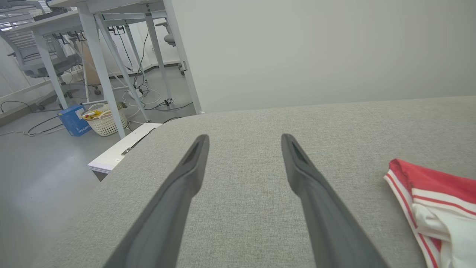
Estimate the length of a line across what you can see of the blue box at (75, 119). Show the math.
Real size ≈ 23.0 cm
Endpoints: (69, 107), (82, 134)
Size in the image = sqrt((82 - 69)^2 + (134 - 107)^2) = 30 px
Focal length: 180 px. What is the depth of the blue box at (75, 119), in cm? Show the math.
Depth = focal length * real size / size in the image = 180 * 23.0 / 30 = 138.0 cm
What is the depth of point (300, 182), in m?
0.078
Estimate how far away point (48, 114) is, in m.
2.140
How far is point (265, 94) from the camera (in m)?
0.699
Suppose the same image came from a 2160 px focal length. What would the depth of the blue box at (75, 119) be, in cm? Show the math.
Depth = focal length * real size / size in the image = 2160 * 23.0 / 30 = 1656.0 cm
